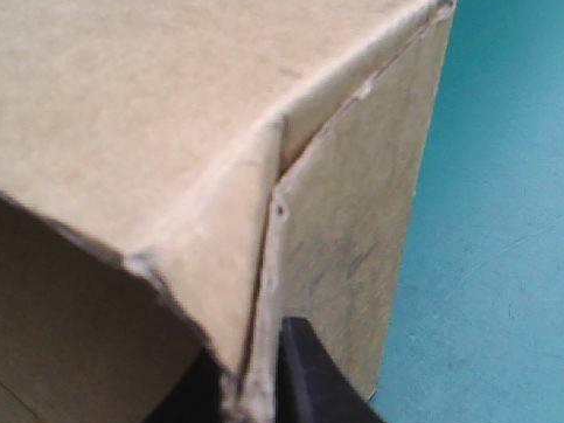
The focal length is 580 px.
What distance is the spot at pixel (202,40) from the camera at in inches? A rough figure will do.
4
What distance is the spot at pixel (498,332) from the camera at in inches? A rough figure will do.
10
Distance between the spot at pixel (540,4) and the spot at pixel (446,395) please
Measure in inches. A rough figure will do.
12
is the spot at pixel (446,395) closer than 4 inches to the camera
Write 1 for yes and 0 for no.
0
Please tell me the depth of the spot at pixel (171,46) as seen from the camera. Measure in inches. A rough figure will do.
4
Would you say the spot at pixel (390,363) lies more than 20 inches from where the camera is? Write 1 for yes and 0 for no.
0
